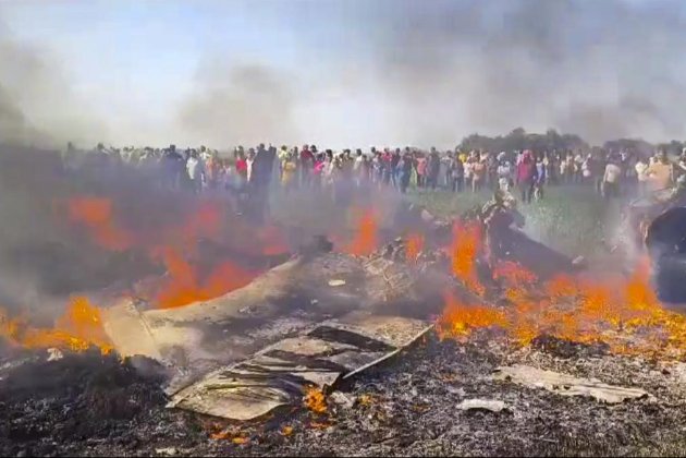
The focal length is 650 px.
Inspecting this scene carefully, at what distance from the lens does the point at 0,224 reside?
14.1 metres

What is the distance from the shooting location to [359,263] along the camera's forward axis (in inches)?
553

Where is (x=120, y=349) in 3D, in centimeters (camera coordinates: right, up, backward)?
(-345, -186, -1003)

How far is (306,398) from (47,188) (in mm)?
10251

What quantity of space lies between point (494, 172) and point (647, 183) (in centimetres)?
374

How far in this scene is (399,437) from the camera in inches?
300

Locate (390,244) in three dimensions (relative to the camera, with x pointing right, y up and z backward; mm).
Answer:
(1064, -355, -14562)

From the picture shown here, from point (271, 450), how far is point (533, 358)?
16.7 ft

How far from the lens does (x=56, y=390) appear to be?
344 inches

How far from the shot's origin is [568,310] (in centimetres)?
1303

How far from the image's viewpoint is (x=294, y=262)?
45.2 feet

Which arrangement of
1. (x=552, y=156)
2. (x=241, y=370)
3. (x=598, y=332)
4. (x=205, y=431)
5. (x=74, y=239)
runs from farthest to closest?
(x=552, y=156), (x=74, y=239), (x=598, y=332), (x=241, y=370), (x=205, y=431)

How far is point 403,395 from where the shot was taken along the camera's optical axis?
29.1 ft

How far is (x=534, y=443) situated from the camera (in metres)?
7.52

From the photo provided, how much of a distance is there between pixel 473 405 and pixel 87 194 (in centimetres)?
1114

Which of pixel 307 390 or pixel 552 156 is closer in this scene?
pixel 307 390

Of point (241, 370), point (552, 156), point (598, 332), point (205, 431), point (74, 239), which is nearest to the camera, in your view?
point (205, 431)

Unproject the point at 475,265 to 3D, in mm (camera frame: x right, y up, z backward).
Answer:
(2913, -803, -14273)

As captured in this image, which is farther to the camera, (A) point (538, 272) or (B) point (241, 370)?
(A) point (538, 272)

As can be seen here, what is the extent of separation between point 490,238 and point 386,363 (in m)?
6.03

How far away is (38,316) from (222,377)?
14.8ft

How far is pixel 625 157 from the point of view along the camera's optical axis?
17.0 m

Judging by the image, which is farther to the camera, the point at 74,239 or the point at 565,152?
the point at 565,152
